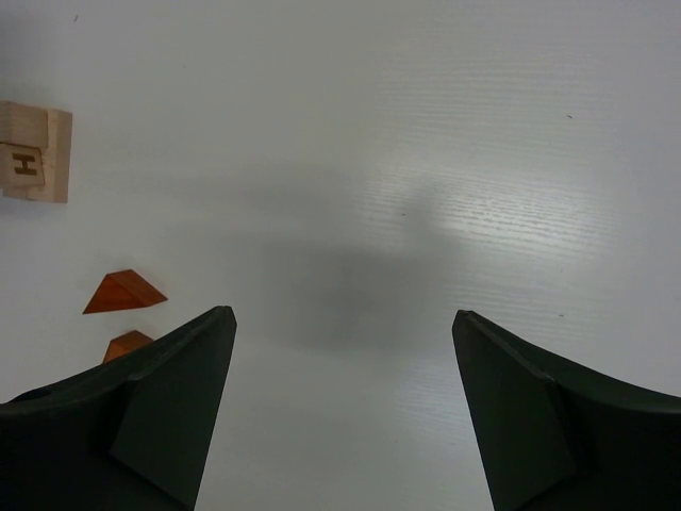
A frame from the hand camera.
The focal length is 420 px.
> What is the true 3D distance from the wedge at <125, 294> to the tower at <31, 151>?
13.5 cm
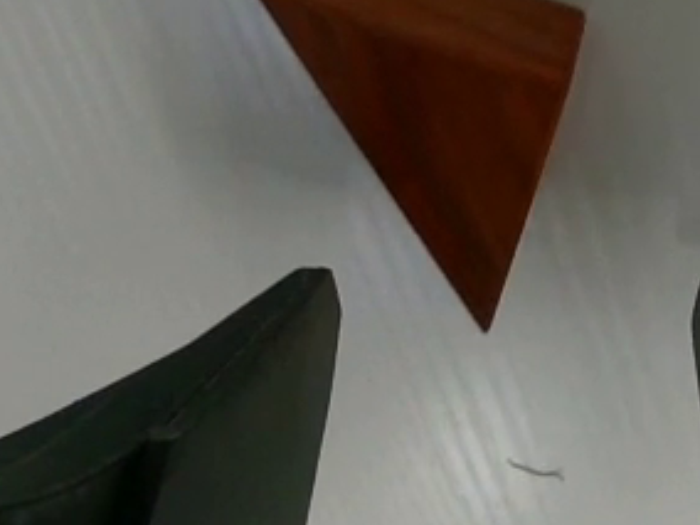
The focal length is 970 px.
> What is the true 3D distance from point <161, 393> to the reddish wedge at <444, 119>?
4.7 cm
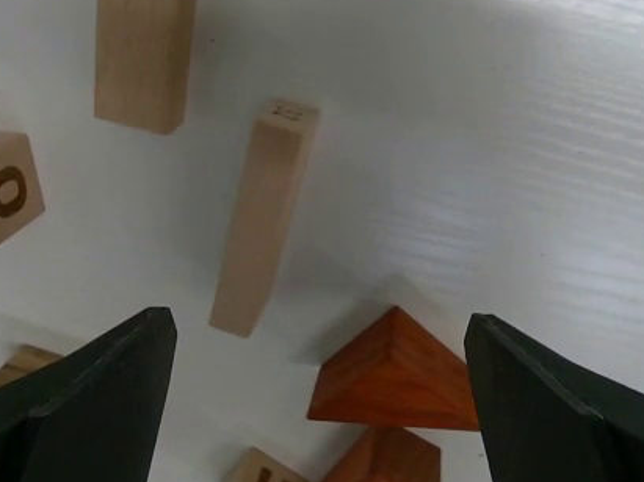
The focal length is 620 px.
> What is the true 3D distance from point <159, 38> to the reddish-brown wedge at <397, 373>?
12.3 cm
